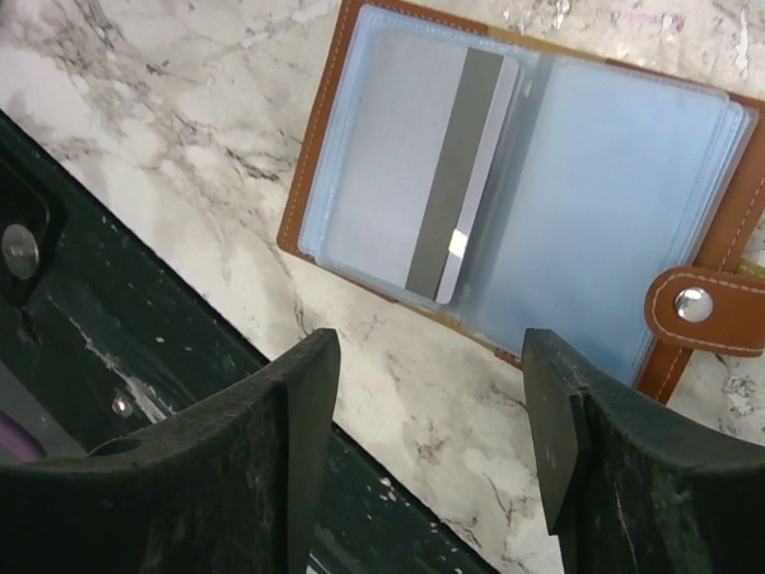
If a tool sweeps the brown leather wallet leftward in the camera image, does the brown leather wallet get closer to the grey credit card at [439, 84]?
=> yes
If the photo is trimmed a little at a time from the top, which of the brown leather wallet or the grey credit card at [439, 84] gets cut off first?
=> the grey credit card
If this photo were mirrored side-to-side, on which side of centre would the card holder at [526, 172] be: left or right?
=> left
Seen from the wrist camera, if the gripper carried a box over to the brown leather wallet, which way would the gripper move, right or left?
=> right
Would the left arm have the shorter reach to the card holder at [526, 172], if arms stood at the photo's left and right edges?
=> no
